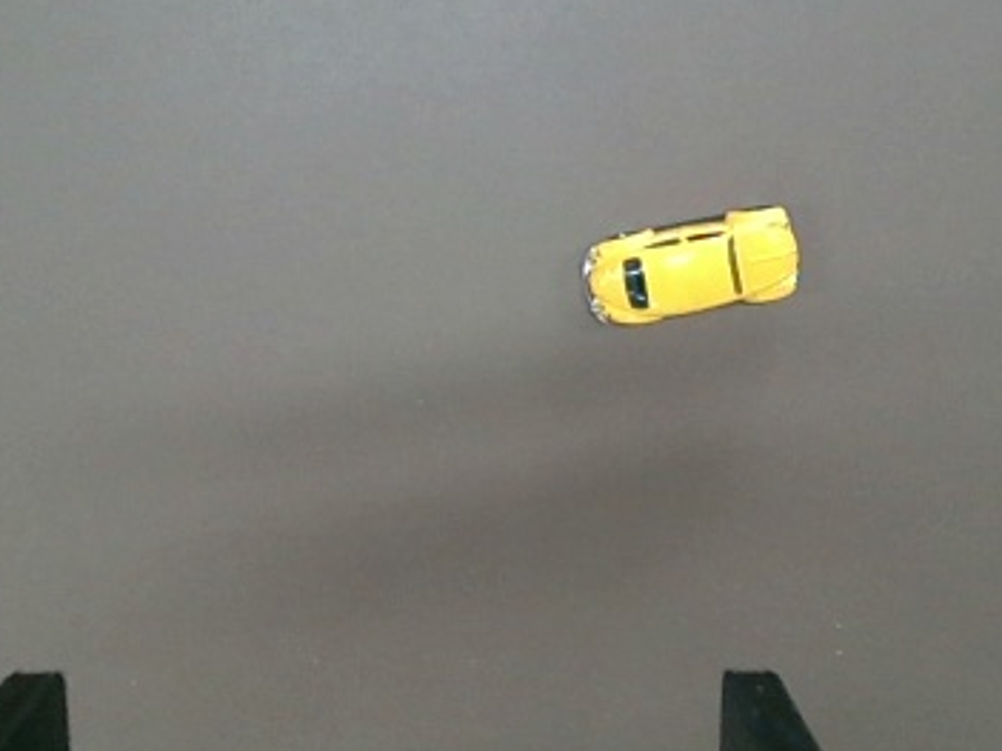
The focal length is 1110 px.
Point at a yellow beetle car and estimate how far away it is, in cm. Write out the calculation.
Pixel: (729, 261)
Endpoints: (585, 285), (799, 247)
Apparent size = √((799 - 585)² + (285 - 247)²) = 217 px
Physical size ≈ 10.8 cm
Distance = focal length × physical size / apparent size = 1110 × 10.8 / 217 = 55.2 cm
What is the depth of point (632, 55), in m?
0.563
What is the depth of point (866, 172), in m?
0.569
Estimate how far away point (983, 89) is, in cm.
56.2
